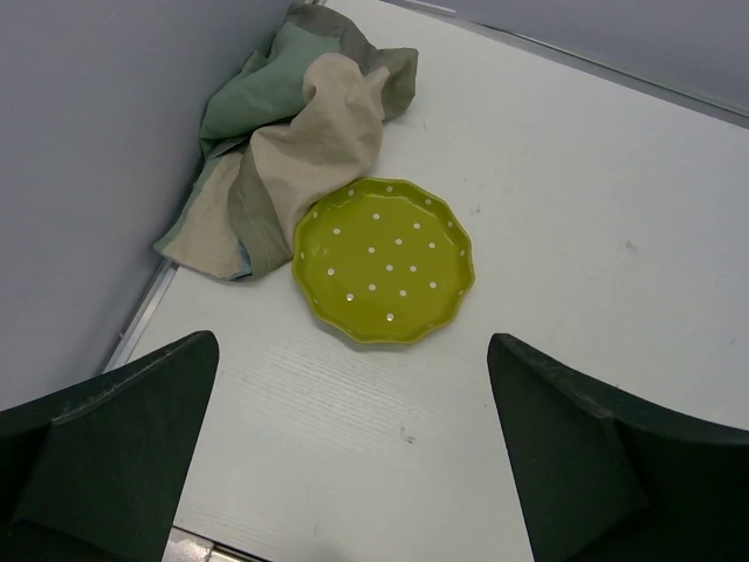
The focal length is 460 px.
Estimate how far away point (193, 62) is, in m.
0.46
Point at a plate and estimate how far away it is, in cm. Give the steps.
Location: (383, 261)
Opposite edges: (308, 302), (458, 222)
Size in the image = √((458 − 308)² + (302 − 222)²) = 170 px
Physical size ≈ 18.9 cm
Depth = focal length × physical size ÷ size in the image = 460 × 18.9 ÷ 170 = 51.1 cm
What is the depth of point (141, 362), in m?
0.11
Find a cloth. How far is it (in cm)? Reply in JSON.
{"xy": [294, 141], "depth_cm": 46.9}
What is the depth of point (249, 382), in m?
0.45
